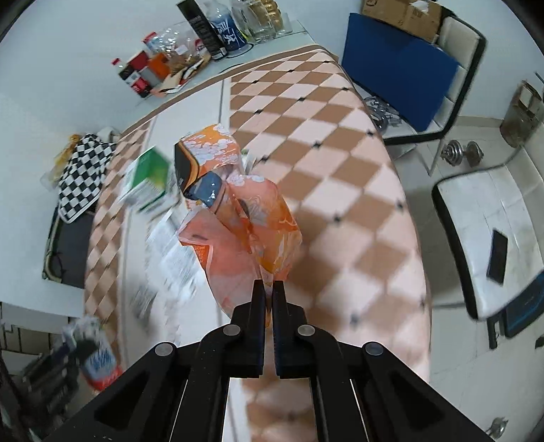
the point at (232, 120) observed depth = 38 cm
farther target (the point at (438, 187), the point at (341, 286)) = the point at (438, 187)
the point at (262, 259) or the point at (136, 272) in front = the point at (262, 259)
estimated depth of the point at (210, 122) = 40 cm
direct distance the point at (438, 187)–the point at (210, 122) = 66 cm
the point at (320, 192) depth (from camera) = 27 cm
